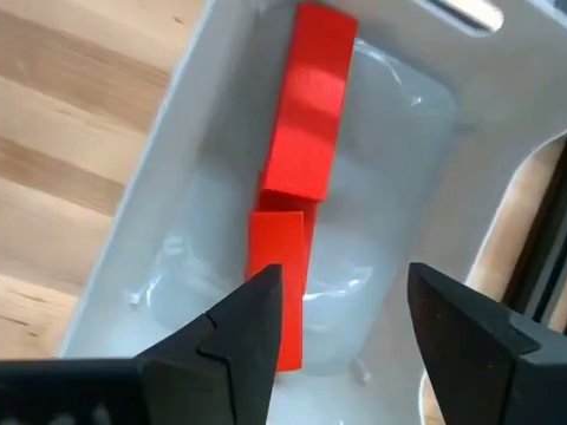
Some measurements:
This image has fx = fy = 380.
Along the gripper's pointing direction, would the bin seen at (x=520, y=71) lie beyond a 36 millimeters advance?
yes
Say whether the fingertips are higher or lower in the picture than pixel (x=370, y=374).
higher
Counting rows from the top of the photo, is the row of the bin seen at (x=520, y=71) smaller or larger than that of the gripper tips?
smaller
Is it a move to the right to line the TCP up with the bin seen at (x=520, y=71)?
yes
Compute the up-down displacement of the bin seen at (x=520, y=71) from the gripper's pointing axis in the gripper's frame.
up: 56 millimeters
